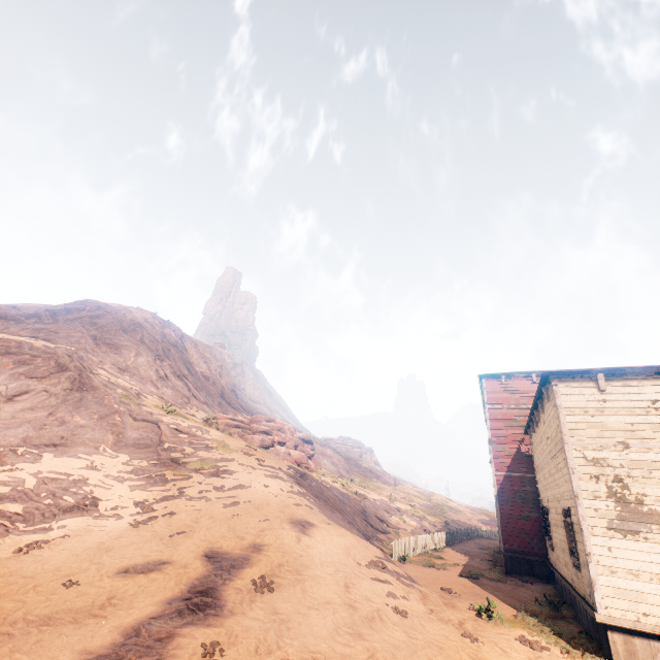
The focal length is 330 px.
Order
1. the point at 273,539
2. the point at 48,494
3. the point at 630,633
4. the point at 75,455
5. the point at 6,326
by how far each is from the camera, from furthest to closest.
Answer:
the point at 6,326 > the point at 75,455 > the point at 48,494 > the point at 273,539 > the point at 630,633

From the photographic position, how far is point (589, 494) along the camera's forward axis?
907 centimetres

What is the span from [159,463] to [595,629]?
17705 mm

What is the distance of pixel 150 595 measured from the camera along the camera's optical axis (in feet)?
24.7

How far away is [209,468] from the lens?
16.7m

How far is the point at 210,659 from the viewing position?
5691mm

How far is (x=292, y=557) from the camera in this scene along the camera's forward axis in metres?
10.2

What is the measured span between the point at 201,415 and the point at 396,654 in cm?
2796

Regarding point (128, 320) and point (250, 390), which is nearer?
point (128, 320)

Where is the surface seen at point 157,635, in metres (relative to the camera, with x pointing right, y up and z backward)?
(-3.22, -5.71, -6.16)

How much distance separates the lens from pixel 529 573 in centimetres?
1733

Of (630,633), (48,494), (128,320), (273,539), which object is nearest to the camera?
(630,633)

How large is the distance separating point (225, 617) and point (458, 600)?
906 cm

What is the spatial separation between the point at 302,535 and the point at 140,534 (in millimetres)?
5341

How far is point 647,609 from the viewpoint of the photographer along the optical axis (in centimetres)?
777

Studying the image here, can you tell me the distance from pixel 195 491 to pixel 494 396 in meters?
18.3

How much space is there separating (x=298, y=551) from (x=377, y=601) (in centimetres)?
297

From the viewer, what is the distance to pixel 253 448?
22.3m

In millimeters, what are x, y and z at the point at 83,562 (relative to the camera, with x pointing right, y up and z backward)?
(-6695, -6304, -8945)

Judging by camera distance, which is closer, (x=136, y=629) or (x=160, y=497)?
(x=136, y=629)

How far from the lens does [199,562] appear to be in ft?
30.2

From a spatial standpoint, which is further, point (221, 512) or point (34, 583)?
point (221, 512)

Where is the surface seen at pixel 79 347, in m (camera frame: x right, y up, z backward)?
(-23.23, -1.58, -30.66)
